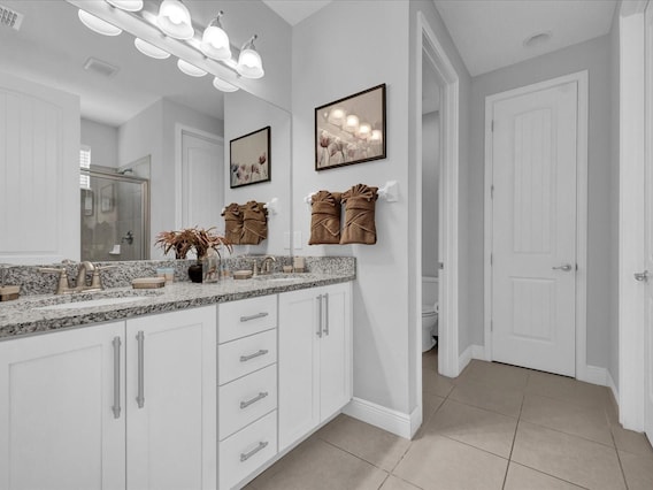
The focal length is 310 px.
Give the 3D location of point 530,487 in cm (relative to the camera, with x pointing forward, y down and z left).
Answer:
(132, 103, -87)

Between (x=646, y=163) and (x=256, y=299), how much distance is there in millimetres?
2153

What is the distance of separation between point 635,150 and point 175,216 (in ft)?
8.32

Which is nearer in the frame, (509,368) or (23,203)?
(23,203)

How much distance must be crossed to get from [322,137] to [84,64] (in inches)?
47.7

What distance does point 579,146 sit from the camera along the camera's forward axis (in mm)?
2384

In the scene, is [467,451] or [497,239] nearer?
[467,451]

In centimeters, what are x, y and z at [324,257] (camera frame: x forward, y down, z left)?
(201, 8, 1)

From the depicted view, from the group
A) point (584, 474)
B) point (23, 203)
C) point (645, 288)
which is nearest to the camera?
point (23, 203)

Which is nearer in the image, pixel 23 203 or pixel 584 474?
pixel 23 203

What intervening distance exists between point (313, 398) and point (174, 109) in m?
1.66

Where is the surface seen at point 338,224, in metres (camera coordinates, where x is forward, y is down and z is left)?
(1.88, -0.12, -0.07)

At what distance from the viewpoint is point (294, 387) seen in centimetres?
147

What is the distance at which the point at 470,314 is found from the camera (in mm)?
2852

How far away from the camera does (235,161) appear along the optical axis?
197 cm

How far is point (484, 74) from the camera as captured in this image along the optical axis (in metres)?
2.83

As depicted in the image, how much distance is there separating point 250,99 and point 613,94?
2474mm

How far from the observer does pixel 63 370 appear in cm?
80

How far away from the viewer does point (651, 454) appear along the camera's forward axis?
4.93 ft

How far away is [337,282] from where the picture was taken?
5.71 ft

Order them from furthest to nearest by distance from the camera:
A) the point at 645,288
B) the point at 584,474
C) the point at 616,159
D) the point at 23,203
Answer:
the point at 616,159 > the point at 645,288 > the point at 584,474 > the point at 23,203

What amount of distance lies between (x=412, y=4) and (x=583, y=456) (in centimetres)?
250

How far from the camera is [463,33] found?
234 centimetres
